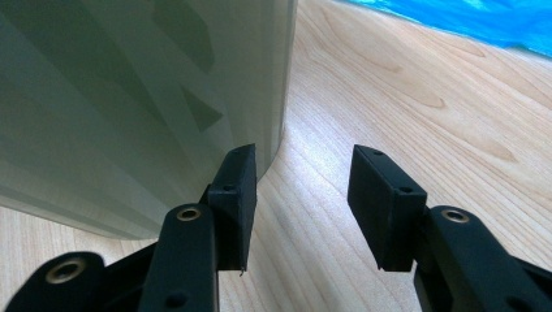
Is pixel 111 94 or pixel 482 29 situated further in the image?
pixel 482 29

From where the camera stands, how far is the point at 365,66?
212 mm

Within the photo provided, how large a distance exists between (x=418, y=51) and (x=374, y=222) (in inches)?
7.32

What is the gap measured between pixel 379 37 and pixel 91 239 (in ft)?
0.807

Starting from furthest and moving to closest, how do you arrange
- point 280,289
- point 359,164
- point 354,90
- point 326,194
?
point 354,90
point 326,194
point 280,289
point 359,164

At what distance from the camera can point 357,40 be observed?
0.749ft

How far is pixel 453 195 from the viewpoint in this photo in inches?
6.11

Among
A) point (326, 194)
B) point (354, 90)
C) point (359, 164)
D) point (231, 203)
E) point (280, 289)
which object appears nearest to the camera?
point (231, 203)

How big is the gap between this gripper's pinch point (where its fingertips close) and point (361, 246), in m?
0.061

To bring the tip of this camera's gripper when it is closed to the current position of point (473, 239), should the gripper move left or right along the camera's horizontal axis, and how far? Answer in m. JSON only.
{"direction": "right", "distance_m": 0.033}

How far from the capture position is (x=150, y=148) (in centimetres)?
10.3

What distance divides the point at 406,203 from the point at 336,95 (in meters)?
0.138

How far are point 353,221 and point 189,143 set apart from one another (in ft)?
0.308

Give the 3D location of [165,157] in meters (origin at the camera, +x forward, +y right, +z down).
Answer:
(0.111, -0.043, 0.001)

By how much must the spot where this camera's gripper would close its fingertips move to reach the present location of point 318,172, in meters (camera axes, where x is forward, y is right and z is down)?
(0.055, 0.016, 0.003)

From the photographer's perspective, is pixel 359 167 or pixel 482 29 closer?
pixel 359 167

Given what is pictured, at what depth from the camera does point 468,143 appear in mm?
172

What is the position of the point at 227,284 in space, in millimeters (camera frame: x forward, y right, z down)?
(138, -24, 63)

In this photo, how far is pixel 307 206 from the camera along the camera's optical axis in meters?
0.157

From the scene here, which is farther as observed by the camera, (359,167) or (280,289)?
(280,289)

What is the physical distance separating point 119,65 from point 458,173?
0.174m

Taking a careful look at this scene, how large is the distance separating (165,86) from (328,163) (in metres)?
0.109

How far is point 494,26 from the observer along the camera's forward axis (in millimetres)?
227

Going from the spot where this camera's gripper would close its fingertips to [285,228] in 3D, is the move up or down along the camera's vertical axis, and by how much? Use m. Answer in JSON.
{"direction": "down", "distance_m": 0.032}

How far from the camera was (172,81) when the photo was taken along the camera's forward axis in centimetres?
8.8

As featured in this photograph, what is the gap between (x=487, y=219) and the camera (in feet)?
0.483

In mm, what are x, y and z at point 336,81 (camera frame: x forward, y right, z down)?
(206, 44, -54)
